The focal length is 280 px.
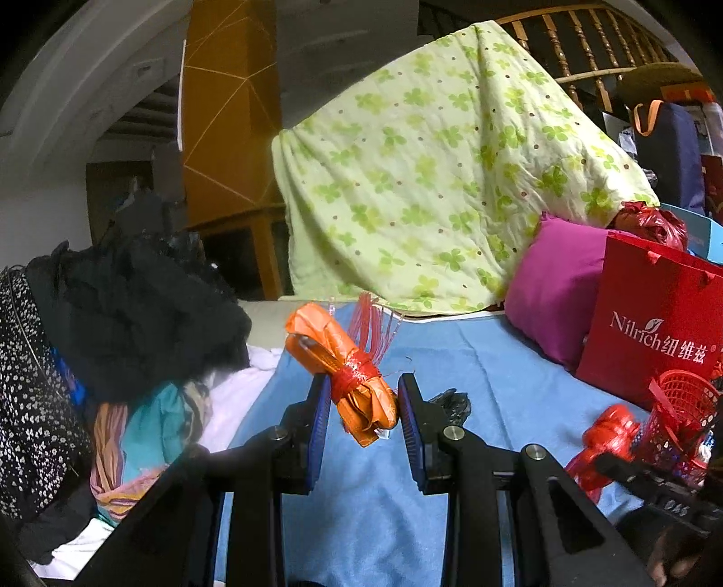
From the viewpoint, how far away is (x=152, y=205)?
3040 millimetres

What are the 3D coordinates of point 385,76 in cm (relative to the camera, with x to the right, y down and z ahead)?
(10.8, -102.2, 89.6)

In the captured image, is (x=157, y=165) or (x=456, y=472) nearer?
(x=456, y=472)

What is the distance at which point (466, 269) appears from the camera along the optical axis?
1006 mm

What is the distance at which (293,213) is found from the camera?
1112 mm

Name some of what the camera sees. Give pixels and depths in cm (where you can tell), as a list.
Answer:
- blue sheet (371, 510): 31.7 cm
- small dark scrap (452, 402): 43.3 cm
- green clover quilt (434, 181): 100.6 cm
- red mesh basket (683, 416)
- red paper gift bag (655, 321)
- magenta pillow (556, 289): 54.6 cm

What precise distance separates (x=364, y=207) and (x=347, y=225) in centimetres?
10.0

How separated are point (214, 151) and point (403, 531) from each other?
1301 millimetres

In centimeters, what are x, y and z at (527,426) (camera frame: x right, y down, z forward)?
(29.7, 20.9, 39.9)

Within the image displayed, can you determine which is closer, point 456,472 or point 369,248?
point 456,472

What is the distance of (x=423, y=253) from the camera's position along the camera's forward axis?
1.057 m

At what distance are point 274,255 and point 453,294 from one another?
71.9 cm

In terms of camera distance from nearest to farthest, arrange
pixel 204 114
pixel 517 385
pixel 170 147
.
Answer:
1. pixel 517 385
2. pixel 204 114
3. pixel 170 147

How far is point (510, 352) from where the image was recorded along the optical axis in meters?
0.629

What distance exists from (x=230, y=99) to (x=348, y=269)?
2.951 ft

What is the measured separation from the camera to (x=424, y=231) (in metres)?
1.058

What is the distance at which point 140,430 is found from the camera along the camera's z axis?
381mm

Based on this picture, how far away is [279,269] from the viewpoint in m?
1.125
